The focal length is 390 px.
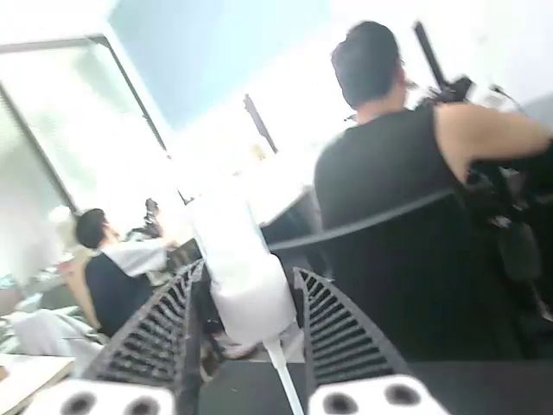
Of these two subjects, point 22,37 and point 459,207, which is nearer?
point 459,207

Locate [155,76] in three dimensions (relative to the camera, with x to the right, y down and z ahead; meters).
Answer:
(-0.914, -0.998, 3.086)

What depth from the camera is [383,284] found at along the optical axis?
802 millimetres

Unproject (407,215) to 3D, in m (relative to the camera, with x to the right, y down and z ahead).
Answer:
(0.253, 0.023, 0.732)

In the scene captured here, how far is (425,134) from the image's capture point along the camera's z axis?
804 millimetres

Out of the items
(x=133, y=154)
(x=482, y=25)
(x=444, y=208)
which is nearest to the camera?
(x=444, y=208)

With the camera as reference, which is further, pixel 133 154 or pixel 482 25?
pixel 133 154

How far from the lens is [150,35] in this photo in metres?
2.932

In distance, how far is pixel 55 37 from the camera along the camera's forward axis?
3039 millimetres

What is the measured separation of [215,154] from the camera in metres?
3.020

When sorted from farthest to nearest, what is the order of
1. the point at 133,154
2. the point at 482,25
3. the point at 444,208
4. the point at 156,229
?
the point at 133,154, the point at 156,229, the point at 482,25, the point at 444,208

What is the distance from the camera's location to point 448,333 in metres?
0.798

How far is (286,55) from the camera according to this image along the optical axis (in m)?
2.370

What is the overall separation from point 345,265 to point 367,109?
14.70 inches

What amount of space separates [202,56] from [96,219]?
4.423ft

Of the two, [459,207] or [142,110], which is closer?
[459,207]

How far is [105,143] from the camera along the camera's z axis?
3.195 metres

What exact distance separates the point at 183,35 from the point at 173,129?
746 millimetres

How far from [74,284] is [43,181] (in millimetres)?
924

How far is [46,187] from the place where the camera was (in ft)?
9.620

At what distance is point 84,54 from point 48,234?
4.849ft

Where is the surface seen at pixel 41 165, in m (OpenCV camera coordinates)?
(-1.711, -0.284, 2.932)

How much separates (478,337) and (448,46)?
1441mm
